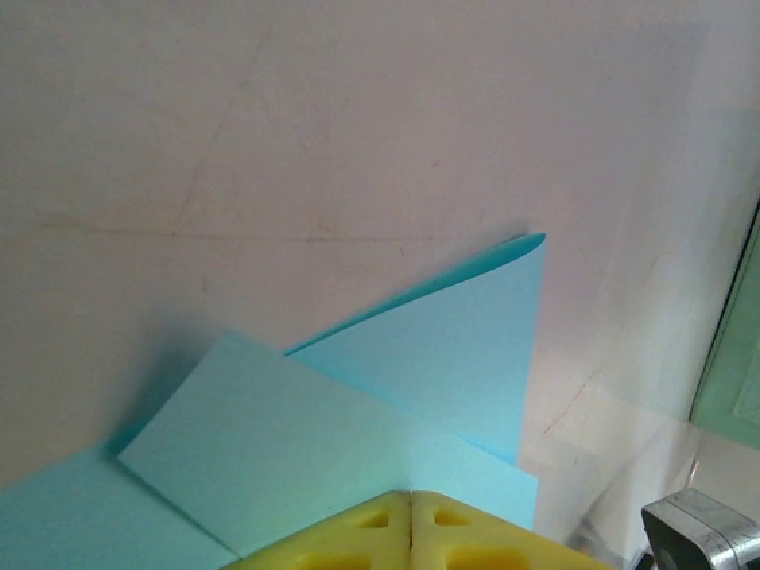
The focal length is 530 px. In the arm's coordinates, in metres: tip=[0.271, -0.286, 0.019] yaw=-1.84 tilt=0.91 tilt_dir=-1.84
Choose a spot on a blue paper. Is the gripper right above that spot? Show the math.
Blue paper: pixel (442, 351)
Where the gripper would land: (392, 508)
Offset right in the image ~ 0.013 m
Offset up in the image ~ 0.027 m
Image right, in the arm's axes = (cos(yaw), sin(yaw)) = (cos(-1.84), sin(-1.84)) = (-0.266, -0.964)
Image up, in the arm's axes = (-sin(yaw), cos(yaw)) = (0.964, -0.266)
Move = offset right * image right + offset up * image up = 0.013 * (-0.266, -0.964) + 0.027 * (0.964, -0.266) = (0.023, -0.020) m
Target = tip + move = (0.271, -0.286) + (0.023, -0.020) = (0.294, -0.306) m
Length of the move = sqrt(0.023**2 + (-0.020)**2) = 0.030 m
Lined up (within 0.02 m)? 0.030 >= 0.02, so no
